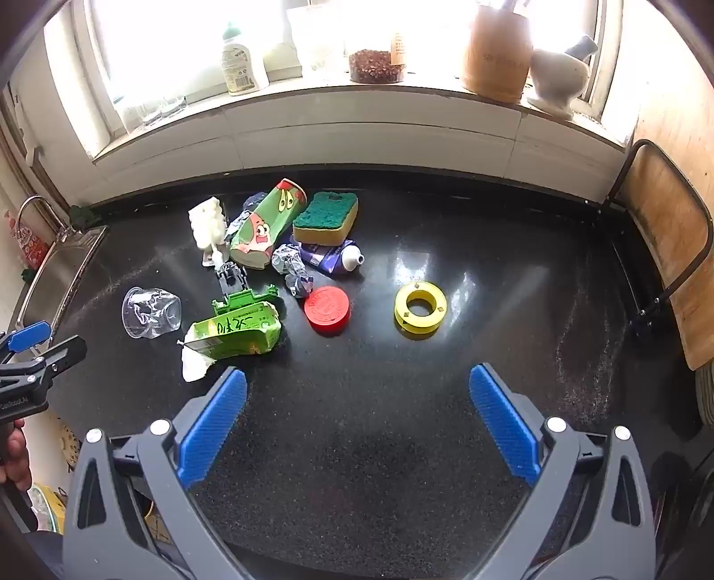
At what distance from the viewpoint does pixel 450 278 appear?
1.068ft

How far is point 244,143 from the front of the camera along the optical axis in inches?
14.89

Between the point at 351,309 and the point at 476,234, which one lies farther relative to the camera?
the point at 476,234

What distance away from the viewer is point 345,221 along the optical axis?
334mm

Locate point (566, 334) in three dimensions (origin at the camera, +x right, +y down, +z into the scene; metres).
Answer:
(0.265, 0.053, 0.273)

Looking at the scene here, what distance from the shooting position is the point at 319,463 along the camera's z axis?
22.3 centimetres

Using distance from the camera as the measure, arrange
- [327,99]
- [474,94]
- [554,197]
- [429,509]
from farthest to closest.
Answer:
[554,197] > [327,99] > [474,94] > [429,509]

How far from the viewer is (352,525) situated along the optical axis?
188mm

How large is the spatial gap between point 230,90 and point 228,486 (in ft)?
1.803

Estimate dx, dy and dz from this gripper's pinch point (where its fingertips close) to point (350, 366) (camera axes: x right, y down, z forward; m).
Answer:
(-0.010, 0.039, 0.146)

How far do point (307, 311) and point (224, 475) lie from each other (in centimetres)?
20.5

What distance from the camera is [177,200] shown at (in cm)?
46.7

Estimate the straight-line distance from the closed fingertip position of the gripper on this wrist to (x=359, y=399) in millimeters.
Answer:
145

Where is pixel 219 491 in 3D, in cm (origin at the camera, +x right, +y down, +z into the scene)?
(-14.6, 20.8, 20.2)

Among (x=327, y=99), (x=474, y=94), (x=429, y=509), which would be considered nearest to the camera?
(x=429, y=509)

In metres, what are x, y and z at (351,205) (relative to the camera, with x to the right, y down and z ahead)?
(-0.009, -0.119, 0.357)

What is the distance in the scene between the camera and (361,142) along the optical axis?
36.6cm

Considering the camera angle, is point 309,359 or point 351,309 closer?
point 309,359

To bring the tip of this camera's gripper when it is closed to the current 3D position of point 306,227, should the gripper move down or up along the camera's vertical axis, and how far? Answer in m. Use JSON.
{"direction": "up", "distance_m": 0.116}

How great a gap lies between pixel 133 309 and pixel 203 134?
310 millimetres

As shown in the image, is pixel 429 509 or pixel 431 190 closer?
pixel 429 509

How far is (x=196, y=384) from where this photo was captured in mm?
267

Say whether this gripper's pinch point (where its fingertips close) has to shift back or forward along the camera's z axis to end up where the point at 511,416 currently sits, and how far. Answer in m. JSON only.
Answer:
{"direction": "back", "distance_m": 0.053}

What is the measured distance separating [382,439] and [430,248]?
0.243m

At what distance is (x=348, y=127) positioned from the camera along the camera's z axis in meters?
0.347

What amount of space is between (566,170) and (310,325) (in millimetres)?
461

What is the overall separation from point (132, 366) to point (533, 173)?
676mm
